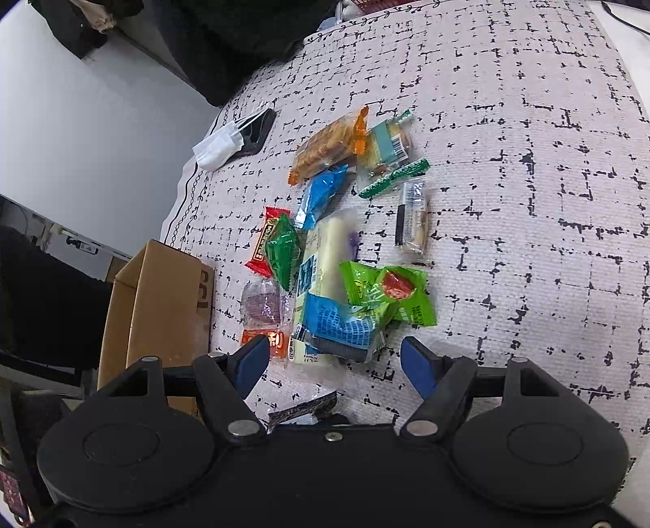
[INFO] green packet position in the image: 386,293
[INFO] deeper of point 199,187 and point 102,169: Point 102,169
